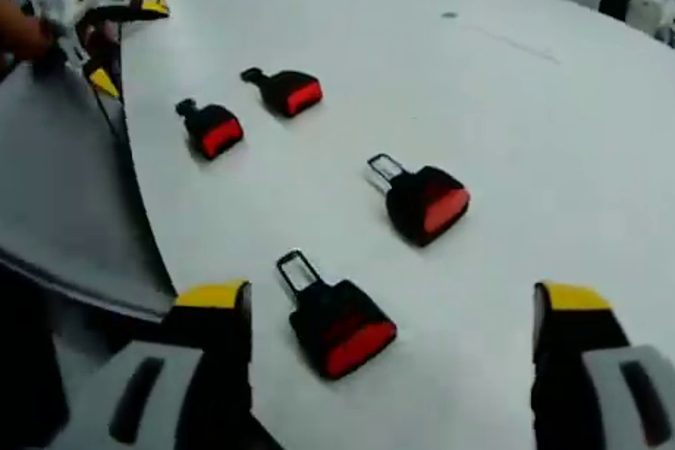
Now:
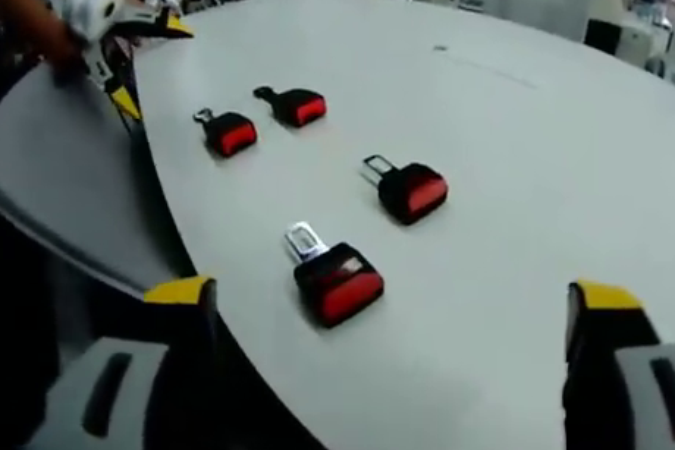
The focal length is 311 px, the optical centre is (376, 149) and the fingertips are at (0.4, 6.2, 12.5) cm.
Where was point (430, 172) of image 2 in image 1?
[448, 179]
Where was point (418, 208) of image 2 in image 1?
[436, 227]
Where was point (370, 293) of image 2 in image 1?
[380, 342]
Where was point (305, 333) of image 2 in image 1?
[310, 383]
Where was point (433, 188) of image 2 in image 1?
[453, 201]
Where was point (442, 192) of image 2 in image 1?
[463, 205]
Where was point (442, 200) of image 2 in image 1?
[463, 212]
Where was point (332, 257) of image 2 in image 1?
[334, 301]
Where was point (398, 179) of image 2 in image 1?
[411, 189]
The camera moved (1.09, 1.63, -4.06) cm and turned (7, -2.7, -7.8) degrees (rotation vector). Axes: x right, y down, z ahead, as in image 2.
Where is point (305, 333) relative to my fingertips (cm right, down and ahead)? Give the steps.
Match in image 1: (310, 383)
Lens distortion: too large to triangulate
Depth ≈ 17.8 cm
Right of the camera ≈ -4.7 cm
Down from the camera ≈ 12.3 cm
Offset = (right, down, depth) - fingertips = (-4.7, 12.3, 17.8) - (0.4, 6.2, 12.5) = (-5.1, 6.1, 5.3) cm
Would closing now pinch that exact spot? no
